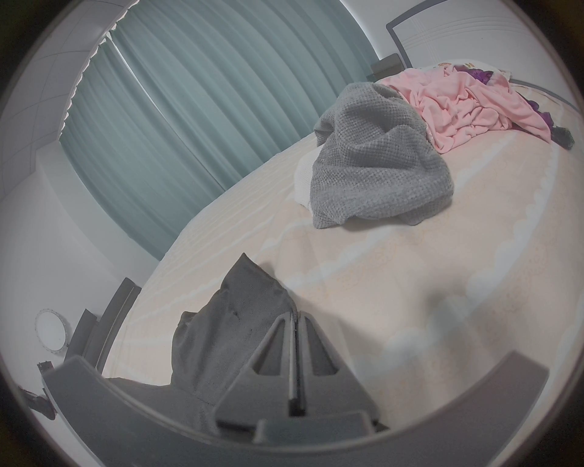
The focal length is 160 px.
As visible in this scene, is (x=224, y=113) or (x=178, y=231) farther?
(x=178, y=231)

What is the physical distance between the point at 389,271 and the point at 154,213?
7.290 feet

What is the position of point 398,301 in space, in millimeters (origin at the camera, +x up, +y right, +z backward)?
(-40, 62, -77)

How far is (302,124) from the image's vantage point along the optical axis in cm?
110.1

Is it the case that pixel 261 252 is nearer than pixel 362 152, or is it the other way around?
pixel 362 152

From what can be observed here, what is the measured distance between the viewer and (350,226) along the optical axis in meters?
0.14

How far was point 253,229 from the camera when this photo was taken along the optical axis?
0.880 feet

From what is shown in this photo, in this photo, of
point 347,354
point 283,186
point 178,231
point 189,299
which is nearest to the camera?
point 347,354

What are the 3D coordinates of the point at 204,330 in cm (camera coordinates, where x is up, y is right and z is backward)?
(-9.1, -8.2, -12.2)

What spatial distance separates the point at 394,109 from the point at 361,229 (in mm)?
114

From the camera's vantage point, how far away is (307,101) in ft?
3.29

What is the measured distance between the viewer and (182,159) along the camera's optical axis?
1189mm

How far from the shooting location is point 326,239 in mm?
149

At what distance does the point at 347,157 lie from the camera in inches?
4.96

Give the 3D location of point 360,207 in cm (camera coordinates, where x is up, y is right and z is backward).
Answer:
(1.9, 5.0, -11.0)

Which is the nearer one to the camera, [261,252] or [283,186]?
[261,252]

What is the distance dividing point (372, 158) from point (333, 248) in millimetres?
84

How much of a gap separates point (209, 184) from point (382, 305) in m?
1.59

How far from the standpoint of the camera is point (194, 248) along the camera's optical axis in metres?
0.42

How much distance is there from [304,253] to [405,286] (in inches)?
3.60

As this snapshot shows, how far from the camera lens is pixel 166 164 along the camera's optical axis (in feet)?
3.91

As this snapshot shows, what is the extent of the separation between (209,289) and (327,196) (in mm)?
205

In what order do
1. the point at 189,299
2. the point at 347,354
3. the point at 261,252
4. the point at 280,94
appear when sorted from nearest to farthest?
1. the point at 347,354
2. the point at 261,252
3. the point at 189,299
4. the point at 280,94
